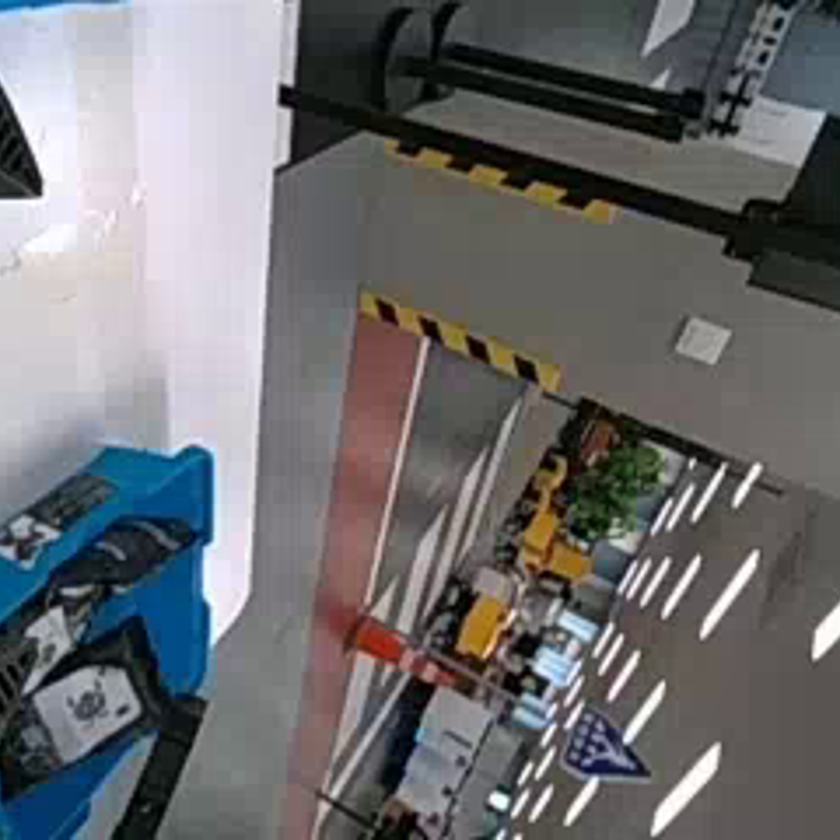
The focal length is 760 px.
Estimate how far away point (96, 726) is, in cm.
58.4
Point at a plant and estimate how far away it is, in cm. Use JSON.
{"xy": [621, 477], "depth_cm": 1083.9}
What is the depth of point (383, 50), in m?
2.302
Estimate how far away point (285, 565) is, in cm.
353.9
